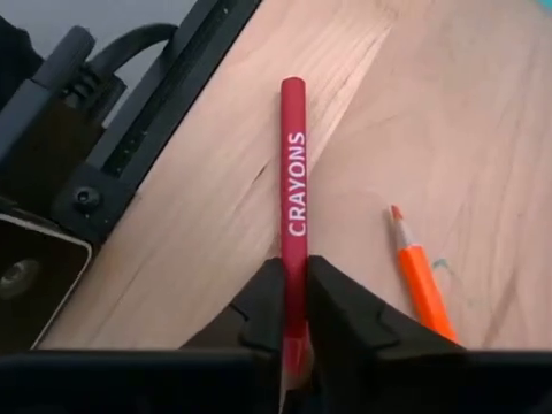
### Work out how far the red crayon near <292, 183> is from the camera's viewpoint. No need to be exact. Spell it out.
ten centimetres

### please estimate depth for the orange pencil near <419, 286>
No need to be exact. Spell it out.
ten centimetres

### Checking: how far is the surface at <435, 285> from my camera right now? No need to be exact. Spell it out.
ten centimetres

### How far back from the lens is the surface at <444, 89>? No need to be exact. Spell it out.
twelve centimetres

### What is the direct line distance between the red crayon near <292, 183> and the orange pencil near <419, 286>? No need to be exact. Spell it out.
four centimetres

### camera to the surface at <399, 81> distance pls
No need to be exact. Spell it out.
eleven centimetres

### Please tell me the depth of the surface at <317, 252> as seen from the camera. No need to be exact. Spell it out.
ten centimetres

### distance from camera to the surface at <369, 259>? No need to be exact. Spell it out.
ten centimetres

